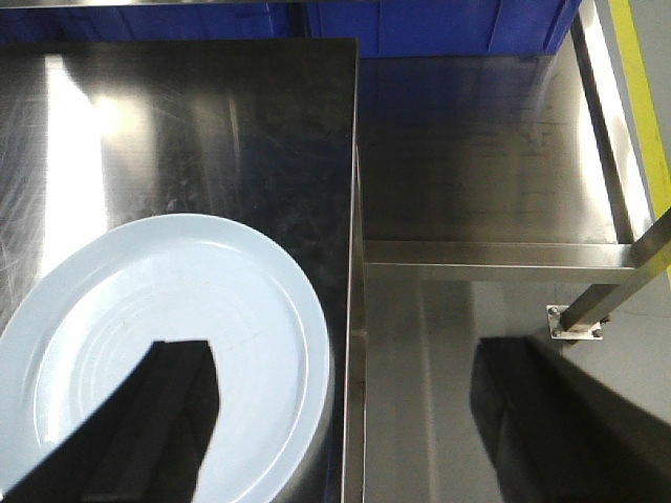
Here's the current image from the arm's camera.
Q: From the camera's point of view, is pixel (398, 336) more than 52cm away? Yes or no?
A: Yes.
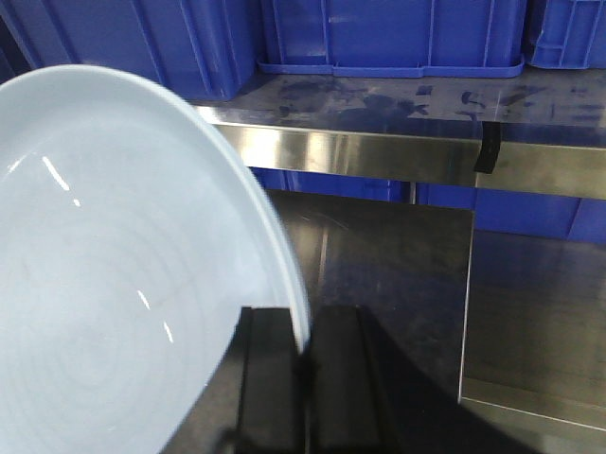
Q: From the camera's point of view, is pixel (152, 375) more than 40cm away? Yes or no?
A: No.
